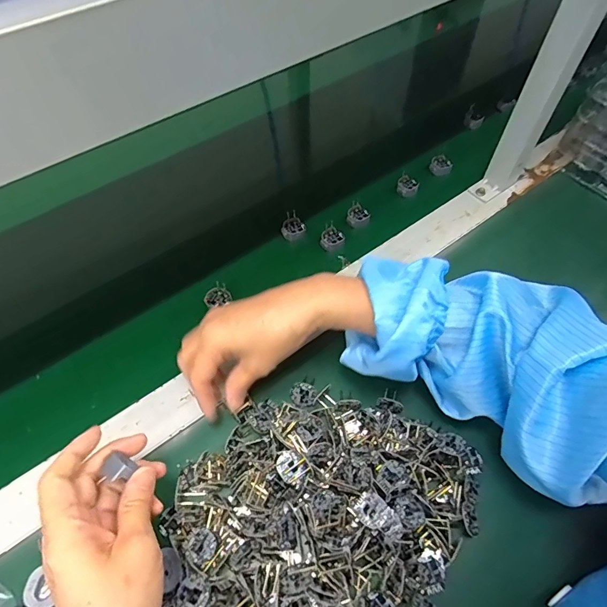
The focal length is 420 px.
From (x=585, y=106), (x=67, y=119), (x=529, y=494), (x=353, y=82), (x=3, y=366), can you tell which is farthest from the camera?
(x=3, y=366)

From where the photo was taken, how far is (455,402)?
35.0 cm

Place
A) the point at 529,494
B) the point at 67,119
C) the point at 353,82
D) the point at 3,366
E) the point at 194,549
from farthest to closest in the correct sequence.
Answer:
1. the point at 3,366
2. the point at 353,82
3. the point at 67,119
4. the point at 529,494
5. the point at 194,549

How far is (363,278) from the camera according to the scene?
0.340 metres

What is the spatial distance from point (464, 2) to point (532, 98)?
1.865 feet

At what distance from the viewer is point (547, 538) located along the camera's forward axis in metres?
0.331

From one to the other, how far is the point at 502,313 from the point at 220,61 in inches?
17.73

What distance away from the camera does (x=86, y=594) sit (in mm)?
226

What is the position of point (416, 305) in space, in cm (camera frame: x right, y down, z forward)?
(8.4, 0.2, 31.0)

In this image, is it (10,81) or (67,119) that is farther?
(67,119)

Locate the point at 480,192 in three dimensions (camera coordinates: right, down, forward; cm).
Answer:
(22.2, -13.9, 52.5)

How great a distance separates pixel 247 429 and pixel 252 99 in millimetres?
666

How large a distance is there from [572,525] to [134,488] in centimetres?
33.1

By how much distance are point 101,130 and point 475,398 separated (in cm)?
60.7

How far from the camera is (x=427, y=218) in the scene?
20.15 inches

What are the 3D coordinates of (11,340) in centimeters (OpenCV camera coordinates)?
(-74.4, 9.5, 106.7)

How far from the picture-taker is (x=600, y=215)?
1.733ft

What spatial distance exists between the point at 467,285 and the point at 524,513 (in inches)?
7.55

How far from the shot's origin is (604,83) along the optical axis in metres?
0.470

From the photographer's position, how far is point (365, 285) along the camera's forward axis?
33.4 centimetres

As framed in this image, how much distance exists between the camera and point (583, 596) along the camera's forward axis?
271 millimetres

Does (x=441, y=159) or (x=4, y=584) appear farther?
(x=441, y=159)

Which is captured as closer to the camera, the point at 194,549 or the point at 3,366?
the point at 194,549
